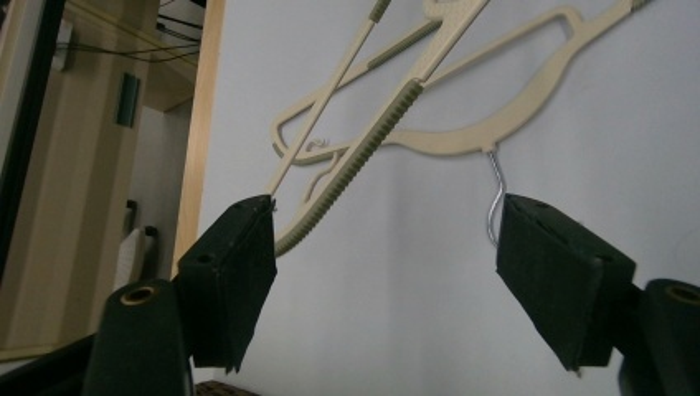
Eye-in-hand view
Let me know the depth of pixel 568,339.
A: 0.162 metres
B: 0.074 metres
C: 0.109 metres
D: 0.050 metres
B
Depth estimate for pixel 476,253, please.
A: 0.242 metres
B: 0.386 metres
A
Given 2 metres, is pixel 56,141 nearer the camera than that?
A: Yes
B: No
A
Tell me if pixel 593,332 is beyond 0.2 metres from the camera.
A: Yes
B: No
B
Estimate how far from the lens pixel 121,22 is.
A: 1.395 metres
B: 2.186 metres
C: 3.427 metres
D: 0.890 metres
A
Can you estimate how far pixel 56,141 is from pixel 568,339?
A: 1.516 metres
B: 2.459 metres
A
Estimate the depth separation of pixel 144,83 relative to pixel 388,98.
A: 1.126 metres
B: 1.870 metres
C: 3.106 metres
A
